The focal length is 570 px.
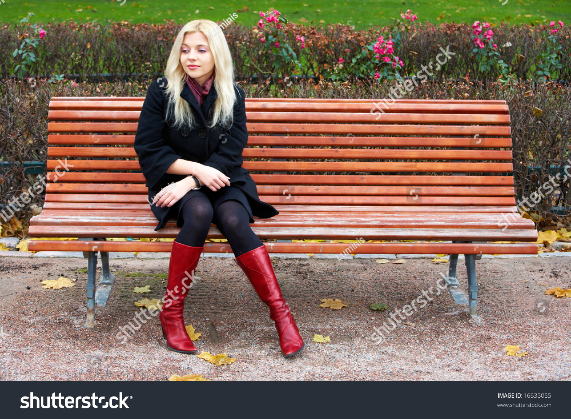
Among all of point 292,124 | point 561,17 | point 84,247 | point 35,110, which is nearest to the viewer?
point 84,247

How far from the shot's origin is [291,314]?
11.0 ft

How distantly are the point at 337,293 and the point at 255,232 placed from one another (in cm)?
91

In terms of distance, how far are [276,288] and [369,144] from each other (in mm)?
1187

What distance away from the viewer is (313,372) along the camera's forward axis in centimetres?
276

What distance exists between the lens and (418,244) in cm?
308

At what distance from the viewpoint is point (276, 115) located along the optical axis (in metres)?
3.57

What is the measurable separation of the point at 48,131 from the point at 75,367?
151 centimetres

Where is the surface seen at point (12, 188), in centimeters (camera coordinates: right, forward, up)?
(-215, 450, 17)

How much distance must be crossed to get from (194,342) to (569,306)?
7.46 ft

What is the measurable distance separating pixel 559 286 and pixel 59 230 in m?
3.14

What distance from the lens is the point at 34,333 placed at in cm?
310

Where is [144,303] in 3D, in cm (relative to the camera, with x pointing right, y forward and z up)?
(-85, 344, -57)

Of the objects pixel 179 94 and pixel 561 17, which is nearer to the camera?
pixel 179 94

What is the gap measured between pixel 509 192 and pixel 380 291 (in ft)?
3.36

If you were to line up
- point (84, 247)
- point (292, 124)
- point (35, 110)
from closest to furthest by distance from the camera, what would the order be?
1. point (84, 247)
2. point (292, 124)
3. point (35, 110)

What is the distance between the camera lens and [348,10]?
16719mm

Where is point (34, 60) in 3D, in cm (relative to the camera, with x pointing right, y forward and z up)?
(-264, 598, 156)

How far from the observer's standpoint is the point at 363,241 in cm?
333

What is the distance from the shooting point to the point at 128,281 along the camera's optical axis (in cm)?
380

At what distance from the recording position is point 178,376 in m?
2.68

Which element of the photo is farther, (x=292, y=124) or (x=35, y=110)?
(x=35, y=110)

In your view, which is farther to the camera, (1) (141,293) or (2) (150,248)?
(1) (141,293)
